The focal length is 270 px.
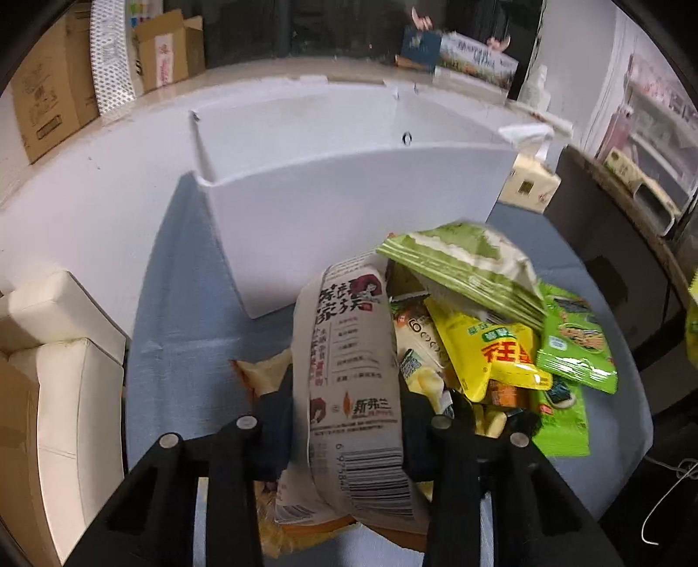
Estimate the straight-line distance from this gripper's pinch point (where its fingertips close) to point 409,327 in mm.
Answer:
76

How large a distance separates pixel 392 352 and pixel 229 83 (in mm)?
391

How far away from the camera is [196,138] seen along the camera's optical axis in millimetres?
221

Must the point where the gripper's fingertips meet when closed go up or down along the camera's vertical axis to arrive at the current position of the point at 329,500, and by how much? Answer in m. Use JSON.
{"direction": "down", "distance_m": 0.032}

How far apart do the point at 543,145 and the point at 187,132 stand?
0.537 meters

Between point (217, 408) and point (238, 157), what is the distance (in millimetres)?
273

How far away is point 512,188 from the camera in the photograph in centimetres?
31.3

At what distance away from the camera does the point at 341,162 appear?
0.421ft

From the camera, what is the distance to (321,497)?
0.073 metres

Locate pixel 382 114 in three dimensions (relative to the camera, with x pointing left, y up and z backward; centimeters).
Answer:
(-5.5, 26.8, -31.2)

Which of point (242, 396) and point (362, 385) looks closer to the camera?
point (362, 385)

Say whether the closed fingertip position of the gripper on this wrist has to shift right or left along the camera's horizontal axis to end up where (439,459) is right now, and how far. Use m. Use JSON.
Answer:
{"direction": "right", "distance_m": 0.028}

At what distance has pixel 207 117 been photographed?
0.211m

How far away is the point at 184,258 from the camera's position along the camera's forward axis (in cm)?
23.1

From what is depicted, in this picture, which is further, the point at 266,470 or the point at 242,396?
the point at 242,396

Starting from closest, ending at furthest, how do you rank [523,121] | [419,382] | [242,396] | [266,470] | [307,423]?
[266,470]
[307,423]
[419,382]
[242,396]
[523,121]

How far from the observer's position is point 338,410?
0.084 m

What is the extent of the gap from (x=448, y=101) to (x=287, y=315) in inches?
16.89

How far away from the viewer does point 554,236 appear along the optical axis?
319 mm

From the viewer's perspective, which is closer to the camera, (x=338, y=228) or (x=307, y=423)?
(x=307, y=423)

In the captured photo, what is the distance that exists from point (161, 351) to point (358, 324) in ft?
0.560

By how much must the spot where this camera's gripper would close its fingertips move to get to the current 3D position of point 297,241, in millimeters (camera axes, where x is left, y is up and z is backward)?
(28, 72, -30)

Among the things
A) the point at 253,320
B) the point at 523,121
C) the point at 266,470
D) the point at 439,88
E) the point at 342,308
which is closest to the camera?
the point at 266,470

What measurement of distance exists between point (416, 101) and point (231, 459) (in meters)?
0.404

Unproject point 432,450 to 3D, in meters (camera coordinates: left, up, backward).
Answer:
(-0.027, -0.045, -0.069)

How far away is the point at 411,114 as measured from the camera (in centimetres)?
30.0

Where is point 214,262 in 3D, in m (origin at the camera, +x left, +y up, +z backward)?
(0.120, 0.037, -0.229)
